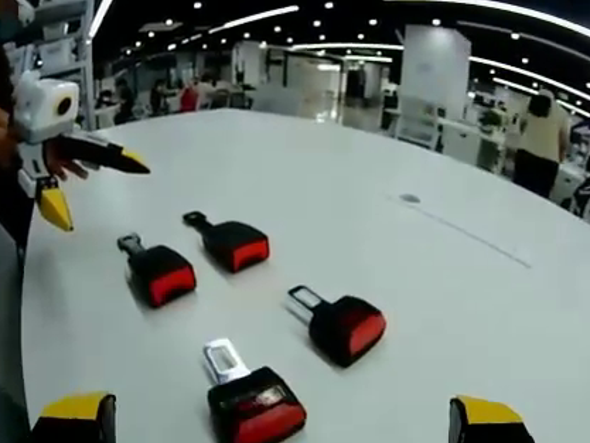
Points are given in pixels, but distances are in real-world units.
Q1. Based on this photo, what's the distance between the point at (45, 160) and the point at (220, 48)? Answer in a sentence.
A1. The segment joining the point at (45, 160) and the point at (220, 48) has a length of 702.3 centimetres.

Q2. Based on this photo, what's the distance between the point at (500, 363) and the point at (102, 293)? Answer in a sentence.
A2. The segment joining the point at (500, 363) and the point at (102, 293) has a length of 40.0 centimetres.

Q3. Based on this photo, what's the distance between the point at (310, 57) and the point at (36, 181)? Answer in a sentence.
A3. The segment joining the point at (310, 57) and the point at (36, 181) has a length of 646.8 centimetres.

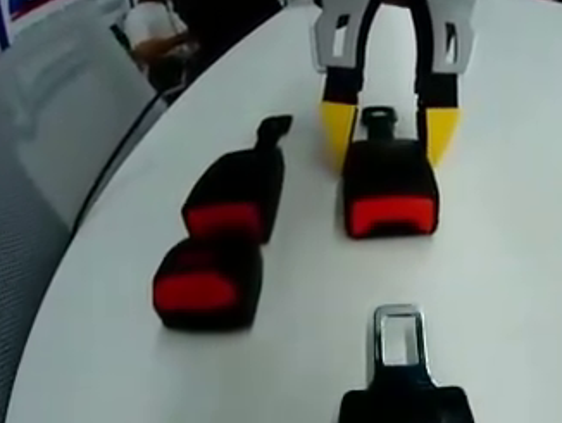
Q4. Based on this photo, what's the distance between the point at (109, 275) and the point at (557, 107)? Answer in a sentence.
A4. The segment joining the point at (109, 275) and the point at (557, 107) has a length of 43.3 centimetres.

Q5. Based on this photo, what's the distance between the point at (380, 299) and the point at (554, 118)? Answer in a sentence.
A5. The segment joining the point at (380, 299) and the point at (554, 118) has a length of 27.9 centimetres.

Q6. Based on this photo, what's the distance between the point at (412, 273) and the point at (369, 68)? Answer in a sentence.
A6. The segment joining the point at (412, 273) and the point at (369, 68) has a length of 31.2 centimetres.

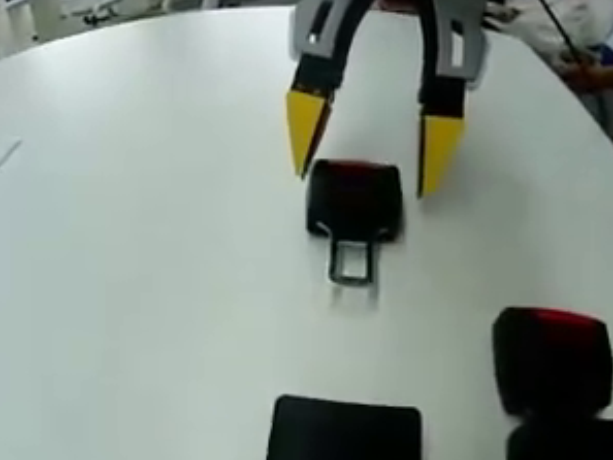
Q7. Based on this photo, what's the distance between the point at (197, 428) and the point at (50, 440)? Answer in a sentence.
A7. The segment joining the point at (197, 428) and the point at (50, 440) has a length of 7.0 centimetres.

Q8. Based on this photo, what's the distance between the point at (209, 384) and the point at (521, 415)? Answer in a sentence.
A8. The segment joining the point at (209, 384) and the point at (521, 415) has a length of 13.3 centimetres.

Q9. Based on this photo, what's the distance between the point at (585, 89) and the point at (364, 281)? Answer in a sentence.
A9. The segment joining the point at (585, 89) and the point at (364, 281) has a length of 105.1 centimetres.

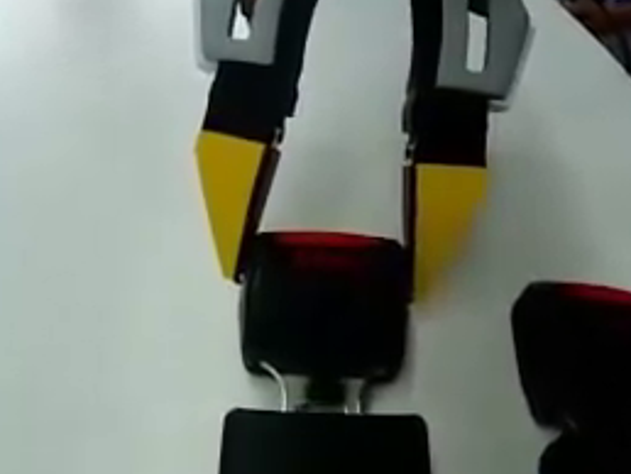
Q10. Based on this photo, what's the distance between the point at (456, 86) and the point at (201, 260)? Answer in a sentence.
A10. The segment joining the point at (456, 86) and the point at (201, 260) has a length of 10.8 centimetres.

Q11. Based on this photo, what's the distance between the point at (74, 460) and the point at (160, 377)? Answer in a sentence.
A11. The segment joining the point at (74, 460) and the point at (160, 377) has a length of 3.8 centimetres.

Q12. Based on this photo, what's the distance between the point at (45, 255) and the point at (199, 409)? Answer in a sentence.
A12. The segment joining the point at (45, 255) and the point at (199, 409) has a length of 10.0 centimetres.

